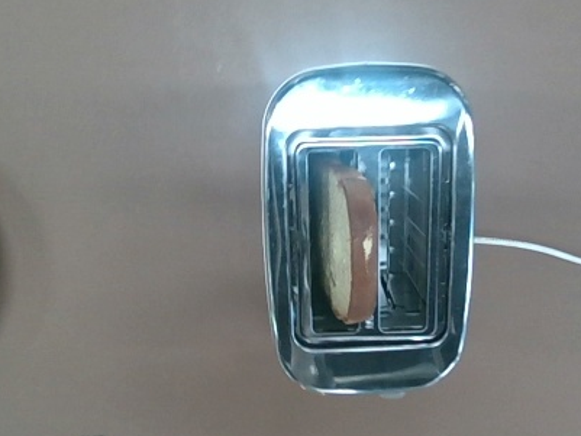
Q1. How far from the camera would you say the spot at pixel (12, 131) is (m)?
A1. 0.589 m.

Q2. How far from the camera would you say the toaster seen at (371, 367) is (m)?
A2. 0.426 m.

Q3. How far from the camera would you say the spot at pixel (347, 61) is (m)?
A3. 0.562 m.

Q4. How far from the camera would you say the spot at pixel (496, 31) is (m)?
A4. 0.551 m.

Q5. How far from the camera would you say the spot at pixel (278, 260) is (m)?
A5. 0.414 m.

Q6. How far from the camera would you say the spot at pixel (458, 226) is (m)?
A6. 0.406 m.

